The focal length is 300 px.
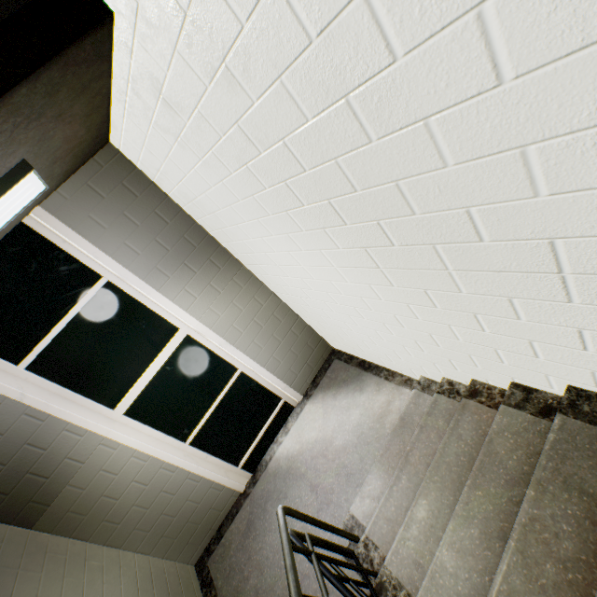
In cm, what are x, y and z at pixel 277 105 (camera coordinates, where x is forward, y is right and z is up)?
(113, -8, 73)

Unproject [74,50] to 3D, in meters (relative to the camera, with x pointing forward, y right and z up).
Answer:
(1.21, -0.91, 1.01)

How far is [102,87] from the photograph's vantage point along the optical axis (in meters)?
1.66

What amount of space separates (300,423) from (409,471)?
66.0 inches

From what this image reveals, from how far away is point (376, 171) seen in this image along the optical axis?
43.8 inches

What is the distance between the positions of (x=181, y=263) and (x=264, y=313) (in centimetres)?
109

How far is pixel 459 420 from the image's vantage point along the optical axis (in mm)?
2078

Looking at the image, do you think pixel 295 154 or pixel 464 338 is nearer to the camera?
pixel 295 154

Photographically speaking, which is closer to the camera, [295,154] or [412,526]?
[295,154]

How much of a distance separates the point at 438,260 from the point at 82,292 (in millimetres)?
2959

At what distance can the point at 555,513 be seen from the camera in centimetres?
128

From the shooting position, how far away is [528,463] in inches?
61.9

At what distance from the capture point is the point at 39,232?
8.24 ft

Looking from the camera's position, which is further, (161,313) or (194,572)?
(194,572)

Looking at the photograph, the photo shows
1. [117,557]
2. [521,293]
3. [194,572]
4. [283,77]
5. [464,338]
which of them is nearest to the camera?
[283,77]

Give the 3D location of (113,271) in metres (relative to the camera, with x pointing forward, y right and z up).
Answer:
(2.71, -1.68, 0.24)

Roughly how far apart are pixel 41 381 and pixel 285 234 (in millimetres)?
2534

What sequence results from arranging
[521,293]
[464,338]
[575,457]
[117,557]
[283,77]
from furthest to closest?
[117,557]
[464,338]
[575,457]
[521,293]
[283,77]

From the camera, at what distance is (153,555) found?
3148 mm

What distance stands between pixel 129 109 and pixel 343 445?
337 centimetres

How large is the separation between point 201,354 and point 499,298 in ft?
9.66

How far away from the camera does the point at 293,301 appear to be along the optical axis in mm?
3408

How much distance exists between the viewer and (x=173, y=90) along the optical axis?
4.71ft
